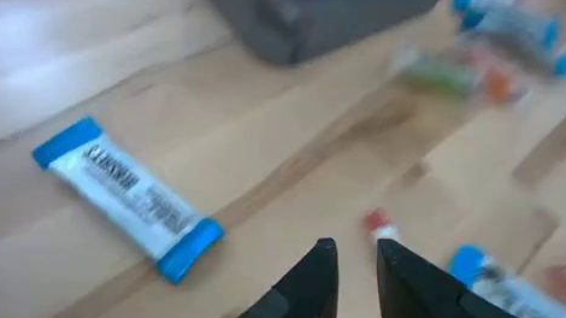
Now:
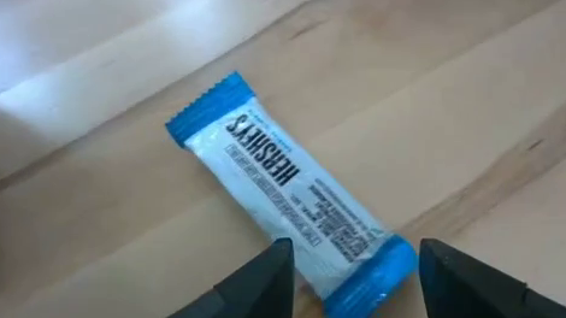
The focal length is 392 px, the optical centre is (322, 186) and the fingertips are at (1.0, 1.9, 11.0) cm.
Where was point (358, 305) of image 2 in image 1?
[181, 263]
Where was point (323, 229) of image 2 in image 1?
[157, 215]
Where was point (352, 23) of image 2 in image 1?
[176, 87]
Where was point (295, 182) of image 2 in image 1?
[137, 187]
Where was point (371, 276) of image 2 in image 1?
[190, 243]
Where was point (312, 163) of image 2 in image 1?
[148, 174]
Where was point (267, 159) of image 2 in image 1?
[116, 173]
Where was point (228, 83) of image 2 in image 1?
[83, 123]
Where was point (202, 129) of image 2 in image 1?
[62, 156]
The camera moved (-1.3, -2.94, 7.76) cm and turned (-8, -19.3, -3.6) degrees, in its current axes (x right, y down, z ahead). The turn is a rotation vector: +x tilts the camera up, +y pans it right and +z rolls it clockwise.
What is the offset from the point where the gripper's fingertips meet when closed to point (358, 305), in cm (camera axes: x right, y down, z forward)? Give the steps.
In image 1: (181, 263)
Lens distortion: small
With the camera's turn undone = (181, 263) rotated by (8, 19.3, 3.6) degrees = (317, 200)
Shift in y = 200 - 305 = -105 px
Pixels from centre = 200 - 186 = 14 px
Depth = (focal length * move down - pixels from centre * move ahead) / shift = (392 * (-2.94) - 14 * 7.76) / (-105) = (-1152.48 - 108.64) / (-105) = -1261.12 / (-105) = 12.0 cm
Right of the camera = (x - centre x) * depth / focal length = (358 - 322) * 12.0 / 392 = 1.1 cm
Down from the camera = (y - centre y) * depth / focal length = (305 - 186) * 12.0 / 392 = 3.6 cm
Offset = (right, down, depth) - fingertips = (1.1, 3.6, 12.0) - (1.0, 1.9, 11.0) = (0.1, 1.7, 1.0) cm
Is that point where the fingertips would close? no
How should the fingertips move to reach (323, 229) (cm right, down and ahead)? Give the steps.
In image 1: (157, 215)
Lens distortion: small
With the camera's turn undone = (157, 215) rotated by (8, 19.3, 3.6) degrees = (298, 154)
Shift in y = 154 - 229 = -75 px
Pixels from centre = 154 - 186 = -32 px
Depth = (focal length * move down - pixels from centre * move ahead) / shift = (392 * (-2.94) - (-32) * 7.76) / (-75) = (-1152.48 - (-248.32)) / (-75) = -904.16 / (-75) = 12.1 cm
Right of the camera = (x - centre x) * depth / focal length = (323 - 322) * 12.1 / 392 = 0.0 cm
Down from the camera = (y - centre y) * depth / focal length = (229 - 186) * 12.1 / 392 = 1.3 cm
Offset = (right, down, depth) - fingertips = (0.0, 1.3, 12.1) - (1.0, 1.9, 11.0) = (-1.0, -0.6, 1.1) cm
Is that point where the fingertips would close? maybe
